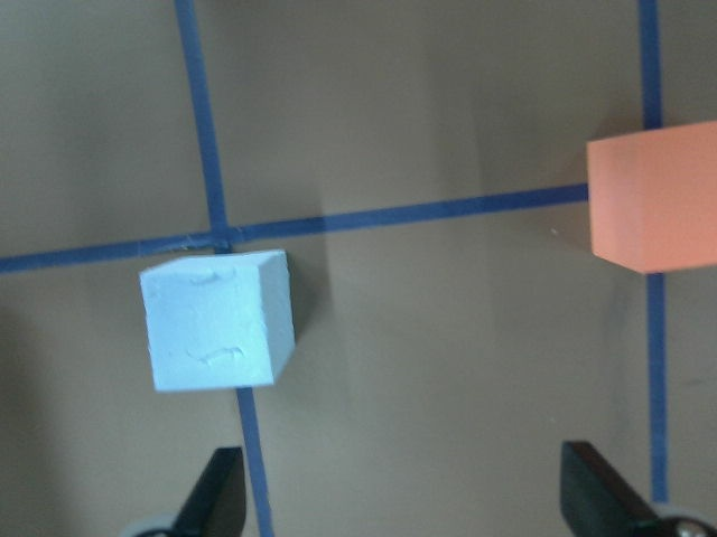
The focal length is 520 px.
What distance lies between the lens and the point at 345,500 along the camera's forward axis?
1.068 feet

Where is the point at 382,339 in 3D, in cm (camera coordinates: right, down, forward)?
(1.3, 4.2, 30.6)

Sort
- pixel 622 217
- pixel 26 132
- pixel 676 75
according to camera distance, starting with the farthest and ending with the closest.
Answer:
pixel 26 132 > pixel 676 75 > pixel 622 217

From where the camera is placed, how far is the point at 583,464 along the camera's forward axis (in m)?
0.130

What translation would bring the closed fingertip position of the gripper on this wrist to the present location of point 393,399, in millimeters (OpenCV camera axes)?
(8, 21, 152)

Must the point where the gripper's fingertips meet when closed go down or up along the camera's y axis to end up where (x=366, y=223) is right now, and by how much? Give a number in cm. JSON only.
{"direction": "up", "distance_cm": 8.3}

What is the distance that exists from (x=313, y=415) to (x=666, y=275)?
0.218 meters

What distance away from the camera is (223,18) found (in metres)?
0.283

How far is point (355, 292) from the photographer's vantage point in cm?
30.3

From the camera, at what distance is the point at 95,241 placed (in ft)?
1.012

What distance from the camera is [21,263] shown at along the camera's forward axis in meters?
0.314

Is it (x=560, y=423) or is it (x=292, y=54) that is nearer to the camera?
(x=292, y=54)

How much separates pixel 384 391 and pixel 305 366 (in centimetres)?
5.0

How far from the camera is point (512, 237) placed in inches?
11.46

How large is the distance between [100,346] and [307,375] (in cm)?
12.9

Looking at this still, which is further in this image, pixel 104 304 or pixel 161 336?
pixel 104 304

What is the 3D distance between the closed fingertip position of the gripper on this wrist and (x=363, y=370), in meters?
0.151

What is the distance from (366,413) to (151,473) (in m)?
0.145

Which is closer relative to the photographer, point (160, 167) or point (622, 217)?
point (622, 217)

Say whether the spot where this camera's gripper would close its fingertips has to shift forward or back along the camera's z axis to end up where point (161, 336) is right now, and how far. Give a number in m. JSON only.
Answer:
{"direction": "forward", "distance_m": 0.091}

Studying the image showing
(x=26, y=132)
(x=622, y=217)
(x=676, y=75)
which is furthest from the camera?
(x=26, y=132)

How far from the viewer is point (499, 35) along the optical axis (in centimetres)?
27.4

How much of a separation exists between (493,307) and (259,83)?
0.596ft

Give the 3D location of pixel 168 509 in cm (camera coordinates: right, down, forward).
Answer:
(-12.4, 15.6, 33.5)

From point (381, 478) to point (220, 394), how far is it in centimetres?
11.2

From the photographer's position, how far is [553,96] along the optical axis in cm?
27.7

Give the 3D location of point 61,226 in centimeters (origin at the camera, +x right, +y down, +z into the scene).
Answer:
(-17.8, -2.5, 30.9)
